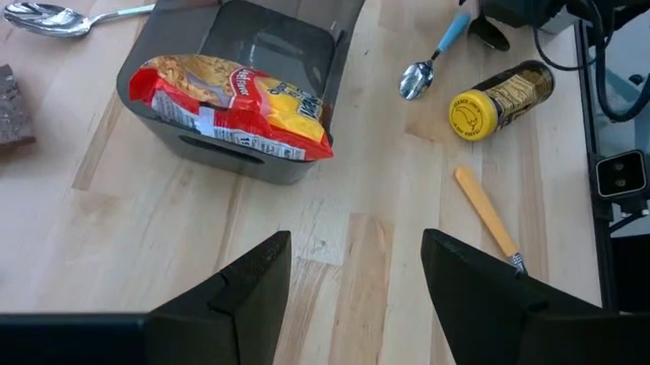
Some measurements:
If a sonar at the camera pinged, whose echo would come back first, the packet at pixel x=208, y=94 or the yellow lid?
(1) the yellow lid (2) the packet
(2)

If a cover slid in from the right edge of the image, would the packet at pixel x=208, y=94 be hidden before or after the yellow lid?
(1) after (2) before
(1)

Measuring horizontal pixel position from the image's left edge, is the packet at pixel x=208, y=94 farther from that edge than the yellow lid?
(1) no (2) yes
(1)

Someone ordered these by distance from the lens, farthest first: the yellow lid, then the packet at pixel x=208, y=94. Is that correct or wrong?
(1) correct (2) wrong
(1)

